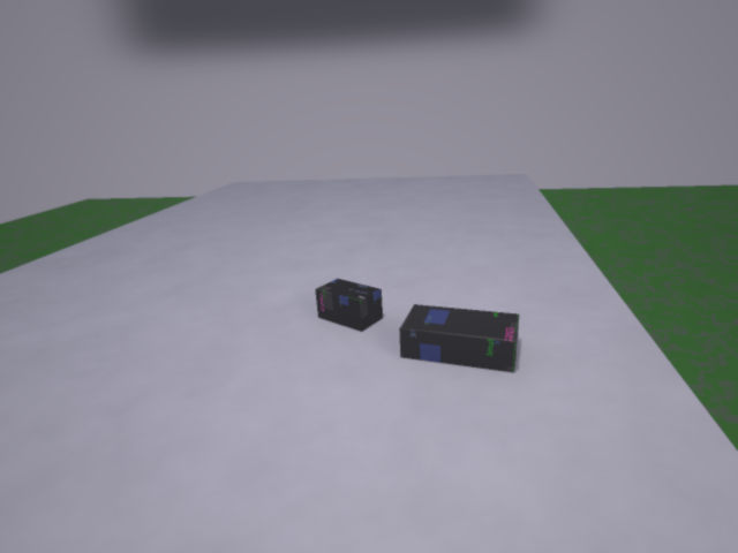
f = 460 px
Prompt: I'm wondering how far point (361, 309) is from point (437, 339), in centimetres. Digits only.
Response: 9.4

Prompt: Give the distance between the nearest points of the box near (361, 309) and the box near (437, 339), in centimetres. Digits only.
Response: 4.4

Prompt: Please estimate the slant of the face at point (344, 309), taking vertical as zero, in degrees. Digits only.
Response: 0

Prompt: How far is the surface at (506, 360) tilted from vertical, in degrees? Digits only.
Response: 0

